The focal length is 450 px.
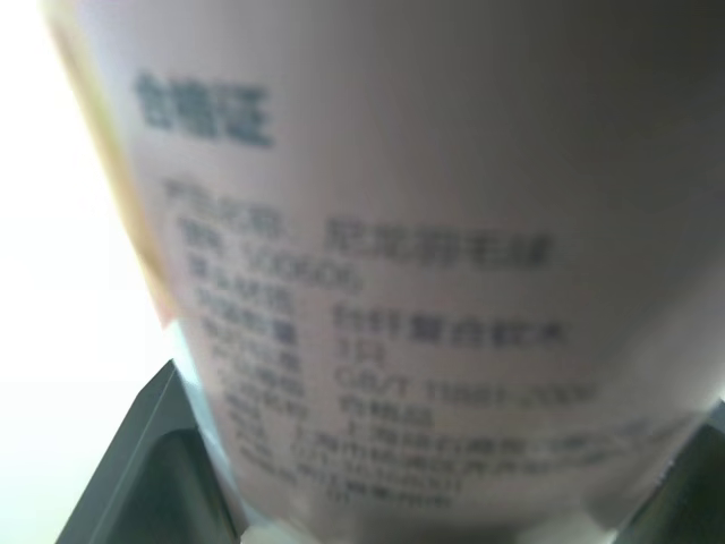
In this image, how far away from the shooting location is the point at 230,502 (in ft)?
0.22

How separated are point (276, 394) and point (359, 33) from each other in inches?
1.69

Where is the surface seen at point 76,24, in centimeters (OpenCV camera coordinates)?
(-2.7, -2.3, 4.2)

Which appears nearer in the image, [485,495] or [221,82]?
[221,82]

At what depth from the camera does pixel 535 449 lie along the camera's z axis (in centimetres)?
5.4

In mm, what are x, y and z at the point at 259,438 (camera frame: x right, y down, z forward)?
(-15, 24, 64)

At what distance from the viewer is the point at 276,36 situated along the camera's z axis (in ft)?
0.11

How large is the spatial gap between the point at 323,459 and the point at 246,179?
0.133 ft

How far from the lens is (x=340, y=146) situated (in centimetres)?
3.9

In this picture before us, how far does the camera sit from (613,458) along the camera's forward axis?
0.06m

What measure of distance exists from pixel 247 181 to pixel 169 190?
0.01 m

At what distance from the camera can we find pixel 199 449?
6.6 cm

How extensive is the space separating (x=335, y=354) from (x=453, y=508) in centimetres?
3.2

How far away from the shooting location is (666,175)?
0.04 metres

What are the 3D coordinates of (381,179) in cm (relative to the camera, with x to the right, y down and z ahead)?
(0.1, -0.8, 3.9)

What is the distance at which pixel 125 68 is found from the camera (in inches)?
1.62

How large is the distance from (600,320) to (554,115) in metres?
0.02

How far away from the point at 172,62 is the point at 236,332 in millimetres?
30

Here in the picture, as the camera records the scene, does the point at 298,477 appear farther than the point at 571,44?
Yes

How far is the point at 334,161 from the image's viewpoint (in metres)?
0.04

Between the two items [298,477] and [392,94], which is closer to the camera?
[392,94]
